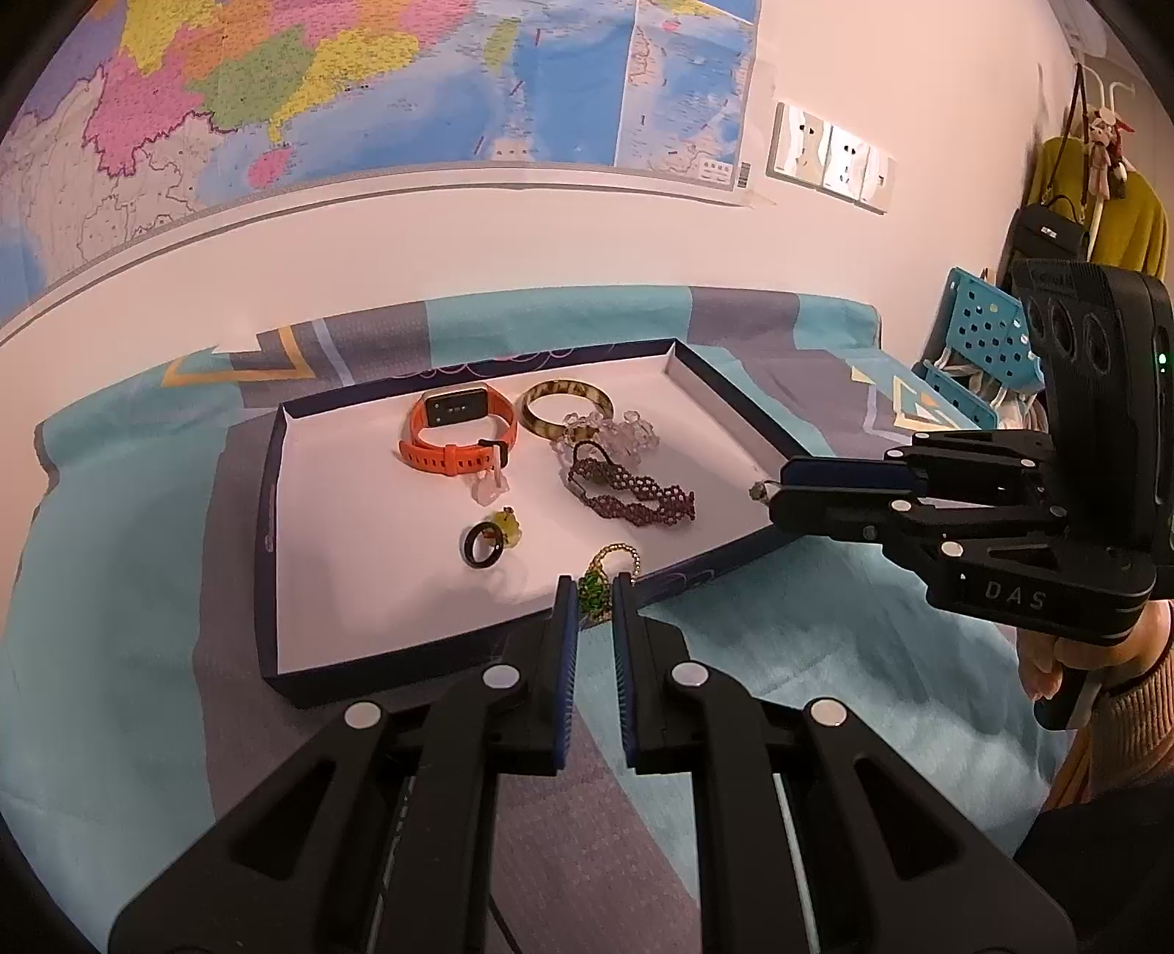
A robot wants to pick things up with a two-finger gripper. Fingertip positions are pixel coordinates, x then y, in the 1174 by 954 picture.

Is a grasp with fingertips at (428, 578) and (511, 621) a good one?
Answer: No

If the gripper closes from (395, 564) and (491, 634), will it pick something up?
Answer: No

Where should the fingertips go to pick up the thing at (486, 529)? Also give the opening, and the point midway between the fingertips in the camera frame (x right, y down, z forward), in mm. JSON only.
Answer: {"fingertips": [[449, 514], [541, 574]], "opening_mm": 58, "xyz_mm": [-47, 33, 211]}

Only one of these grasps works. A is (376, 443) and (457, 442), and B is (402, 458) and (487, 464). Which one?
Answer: A

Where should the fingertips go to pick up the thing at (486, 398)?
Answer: [[395, 423], [533, 430]]

